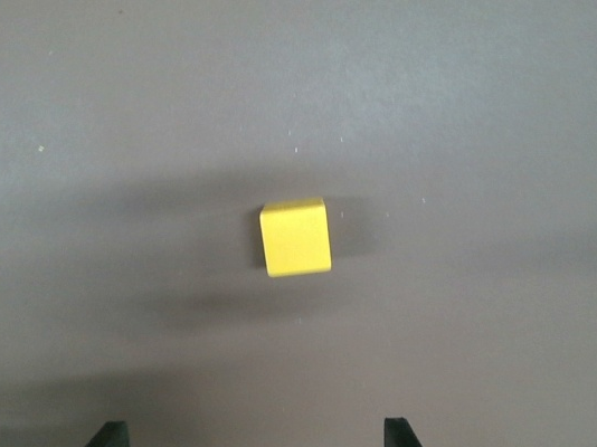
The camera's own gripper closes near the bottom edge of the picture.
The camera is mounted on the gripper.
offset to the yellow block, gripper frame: 0.019m right / 0.073m up / 0.176m forward
